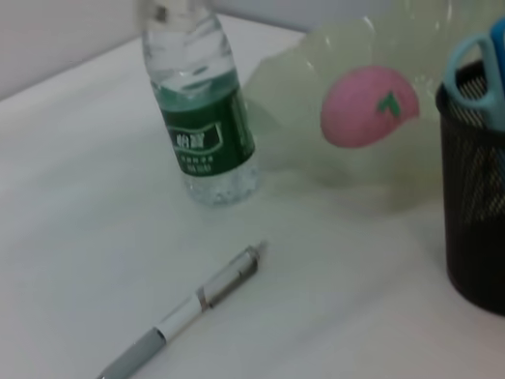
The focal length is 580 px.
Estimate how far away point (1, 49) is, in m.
0.752
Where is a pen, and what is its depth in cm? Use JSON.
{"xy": [241, 268], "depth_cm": 36.6}
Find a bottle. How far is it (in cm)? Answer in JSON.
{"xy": [188, 55], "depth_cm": 37.5}
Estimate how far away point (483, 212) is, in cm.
26.6
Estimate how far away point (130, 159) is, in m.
0.543
